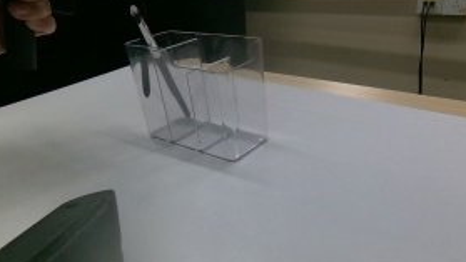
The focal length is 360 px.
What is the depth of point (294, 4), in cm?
154.1
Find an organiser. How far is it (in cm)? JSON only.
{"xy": [197, 74], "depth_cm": 30.7}
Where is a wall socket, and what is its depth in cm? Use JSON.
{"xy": [450, 4], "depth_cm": 122.6}
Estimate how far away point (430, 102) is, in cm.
47.2
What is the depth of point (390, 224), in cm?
25.0
